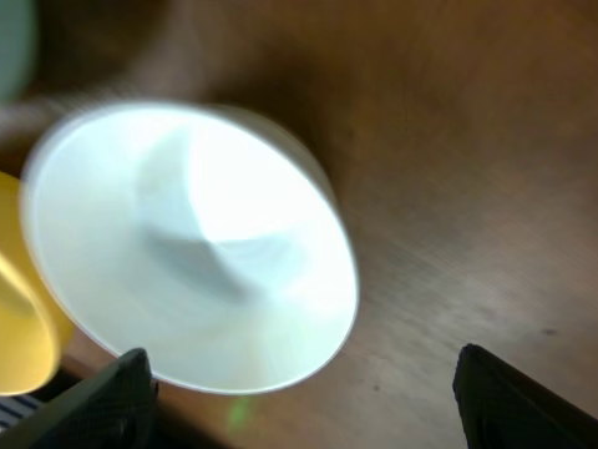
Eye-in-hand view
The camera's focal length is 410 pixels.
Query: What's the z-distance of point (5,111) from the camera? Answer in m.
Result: 0.189 m
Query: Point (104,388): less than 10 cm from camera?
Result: Yes
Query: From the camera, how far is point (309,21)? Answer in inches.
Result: 5.7 in
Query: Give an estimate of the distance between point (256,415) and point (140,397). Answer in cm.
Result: 18.8 cm
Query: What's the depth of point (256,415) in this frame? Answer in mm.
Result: 257 mm
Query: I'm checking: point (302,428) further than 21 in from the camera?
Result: No
